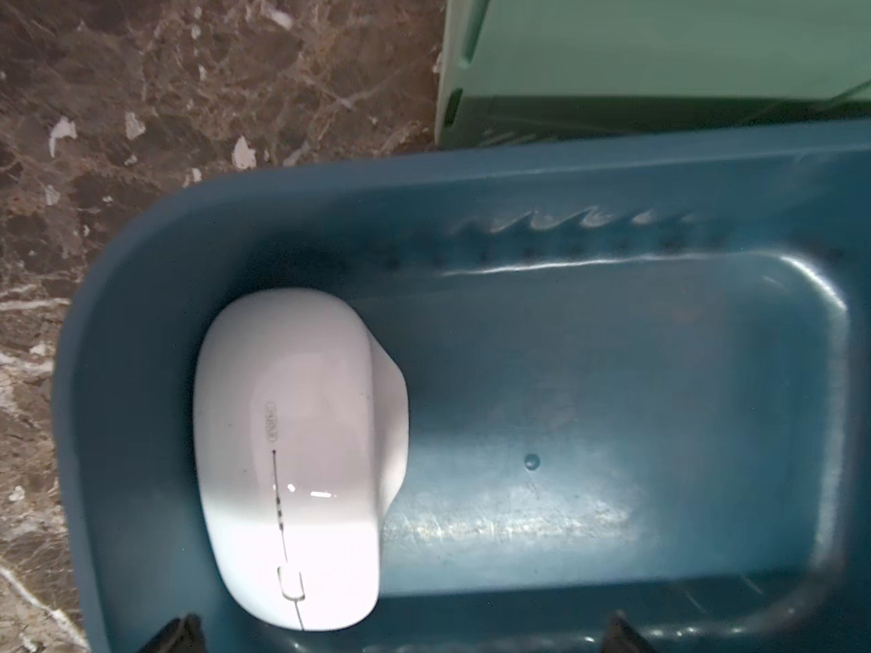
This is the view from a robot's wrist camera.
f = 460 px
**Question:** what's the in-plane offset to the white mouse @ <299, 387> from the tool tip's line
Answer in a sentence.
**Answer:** You'd go 2.8 cm left and 2.9 cm up.

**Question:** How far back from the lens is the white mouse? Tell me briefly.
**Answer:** Depth: 12.9 cm.

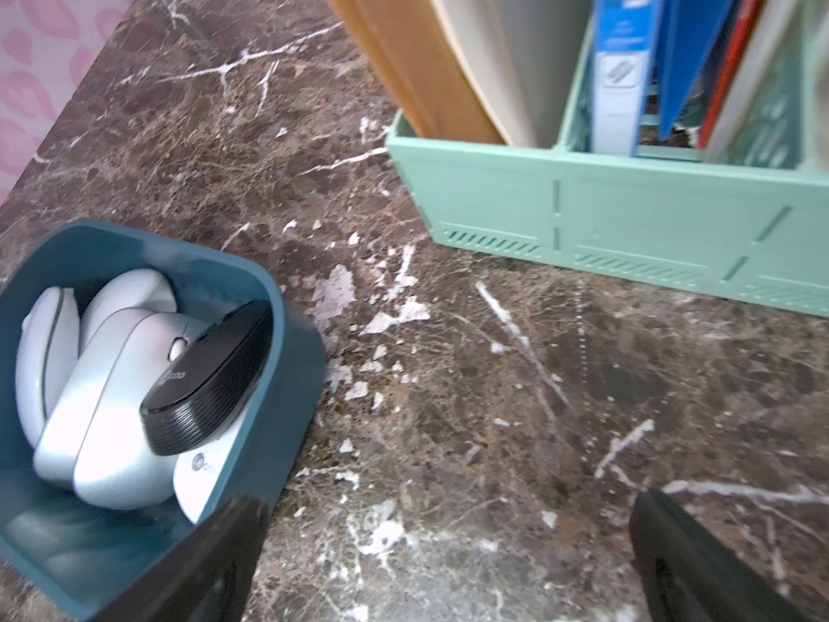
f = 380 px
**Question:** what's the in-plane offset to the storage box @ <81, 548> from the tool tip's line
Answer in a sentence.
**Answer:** You'd go 19.8 cm left and 12.0 cm down.

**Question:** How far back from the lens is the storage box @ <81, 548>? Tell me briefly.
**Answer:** Depth: 20.9 cm.

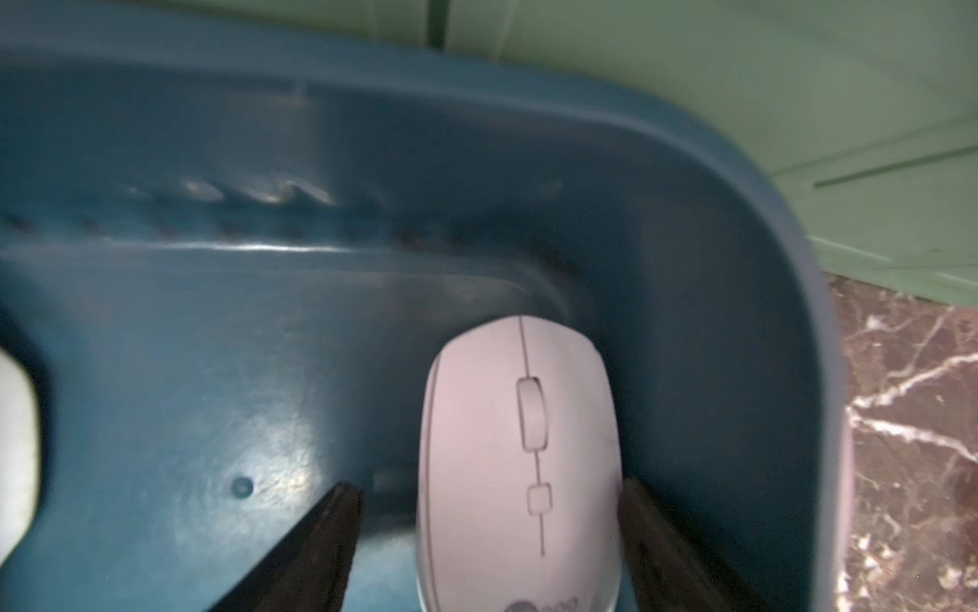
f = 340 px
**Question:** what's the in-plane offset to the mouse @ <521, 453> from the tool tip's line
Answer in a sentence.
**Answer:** You'd go 0.9 cm right and 1.7 cm up.

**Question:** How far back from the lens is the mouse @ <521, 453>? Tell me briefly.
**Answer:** Depth: 8.9 cm.

